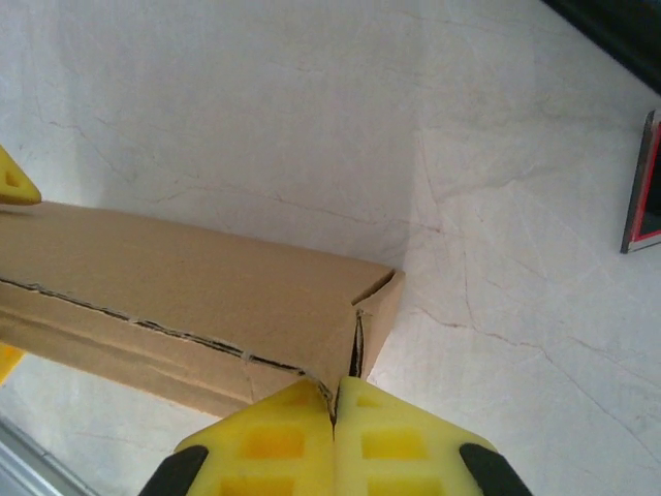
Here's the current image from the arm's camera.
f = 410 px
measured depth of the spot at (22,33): 11.9 inches
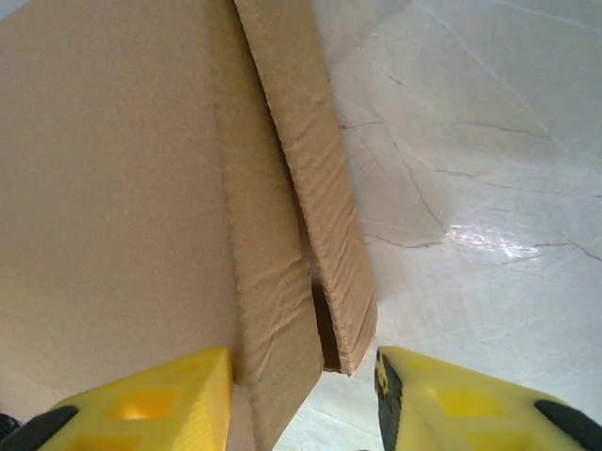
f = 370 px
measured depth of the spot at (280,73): 4.0 inches
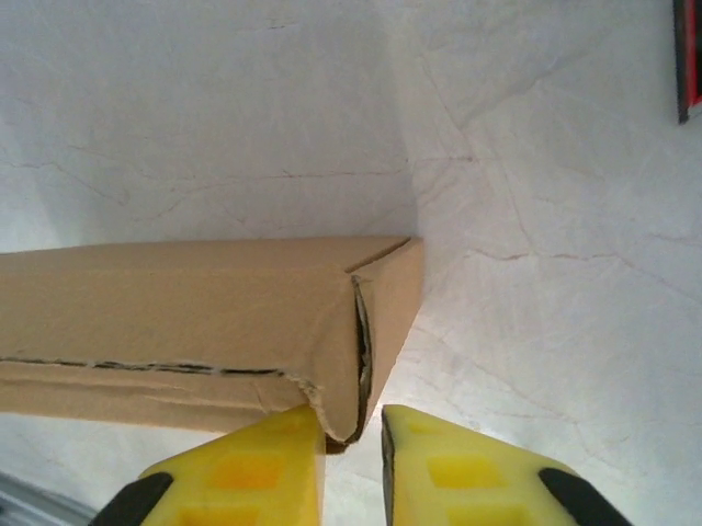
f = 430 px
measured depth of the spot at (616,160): 7.8 inches
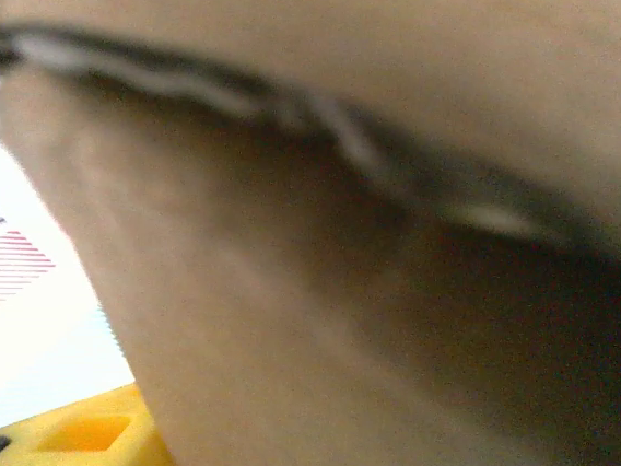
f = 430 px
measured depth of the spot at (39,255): 25.7 inches
